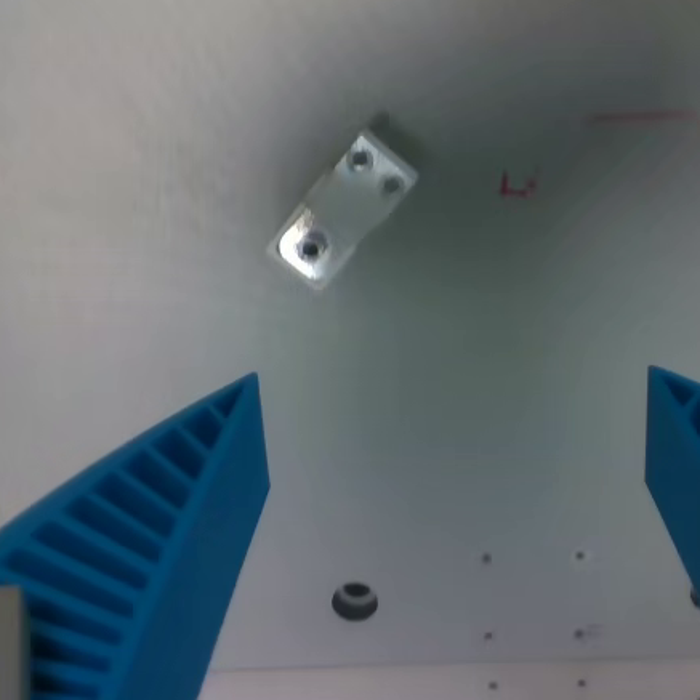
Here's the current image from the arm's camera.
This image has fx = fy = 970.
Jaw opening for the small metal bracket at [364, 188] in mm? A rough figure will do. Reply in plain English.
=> roughly 22 millimetres
